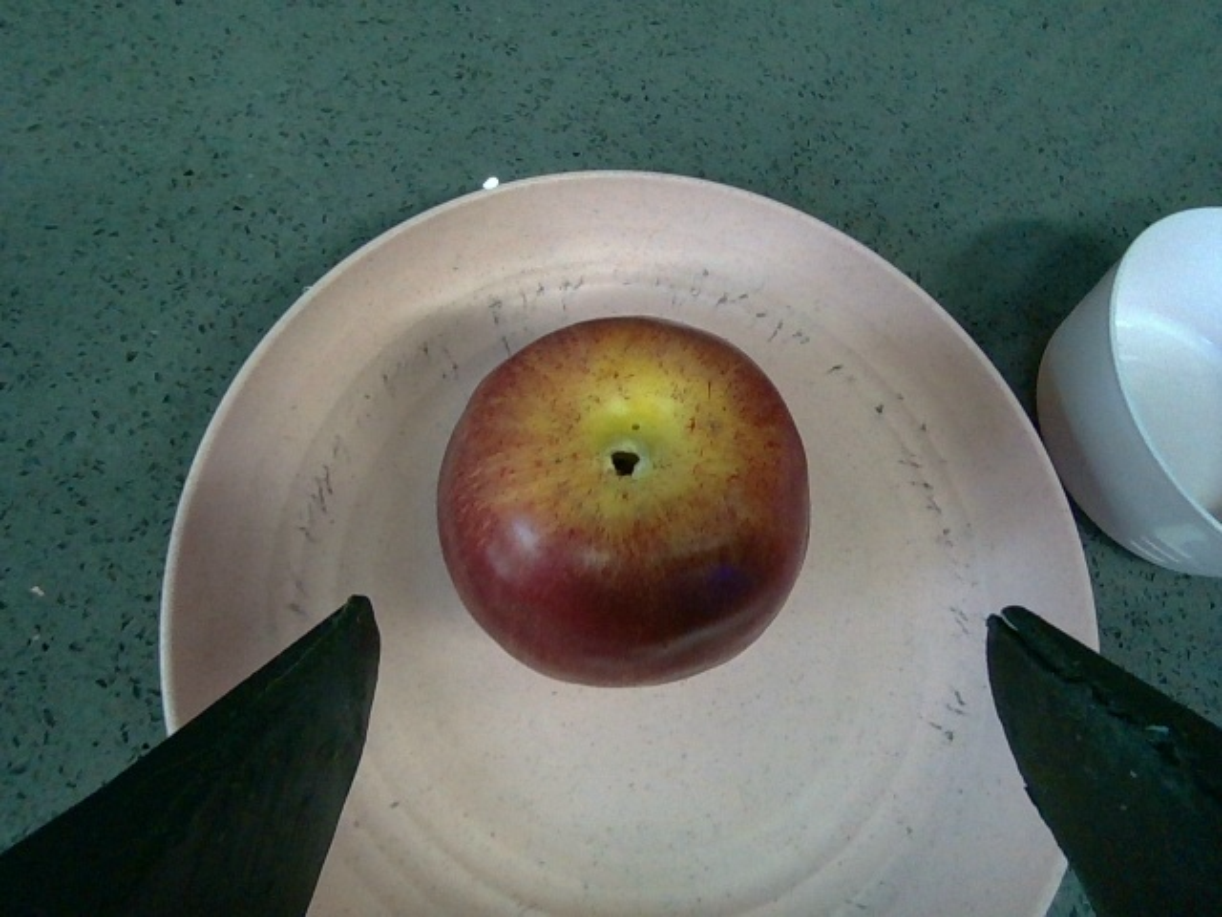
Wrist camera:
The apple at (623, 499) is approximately 71 mm in width.
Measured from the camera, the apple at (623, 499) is 129 mm away.
